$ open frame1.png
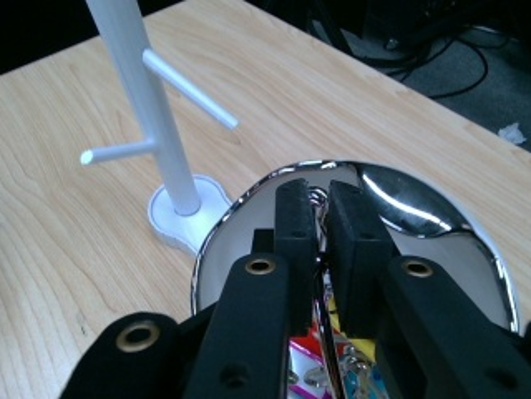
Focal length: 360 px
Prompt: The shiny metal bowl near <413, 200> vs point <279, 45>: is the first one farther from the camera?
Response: no

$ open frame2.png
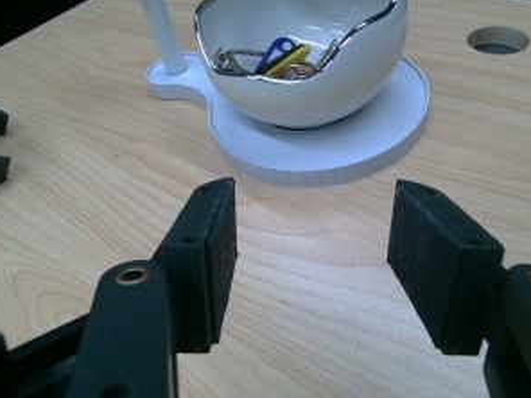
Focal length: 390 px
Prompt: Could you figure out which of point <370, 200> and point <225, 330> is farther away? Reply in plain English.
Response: Point <370, 200> is more distant.

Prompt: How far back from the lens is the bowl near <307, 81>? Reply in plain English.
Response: Estimated at 21.4 centimetres.

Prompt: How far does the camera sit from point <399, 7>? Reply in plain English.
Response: About 21.2 centimetres.

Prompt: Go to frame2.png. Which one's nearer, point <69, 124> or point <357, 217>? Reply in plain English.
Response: The nearer one is point <357, 217>.

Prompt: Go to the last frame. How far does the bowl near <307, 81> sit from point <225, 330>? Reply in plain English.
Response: About 14.1 centimetres.

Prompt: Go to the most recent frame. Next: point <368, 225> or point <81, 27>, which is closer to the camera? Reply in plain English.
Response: Point <368, 225>, by the look of it.

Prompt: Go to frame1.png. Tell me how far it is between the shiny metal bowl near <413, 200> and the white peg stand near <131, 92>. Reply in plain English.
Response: 14.5 centimetres

